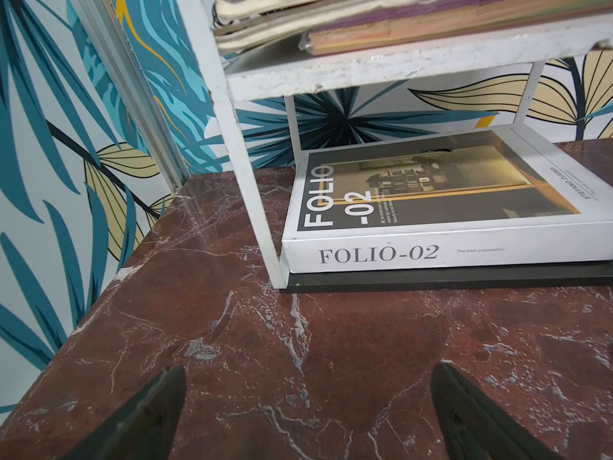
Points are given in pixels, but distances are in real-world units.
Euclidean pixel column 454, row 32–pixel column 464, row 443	0.15m.
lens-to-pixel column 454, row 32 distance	0.12m.
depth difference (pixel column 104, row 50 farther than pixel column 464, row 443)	0.27m.
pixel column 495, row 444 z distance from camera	0.06m.
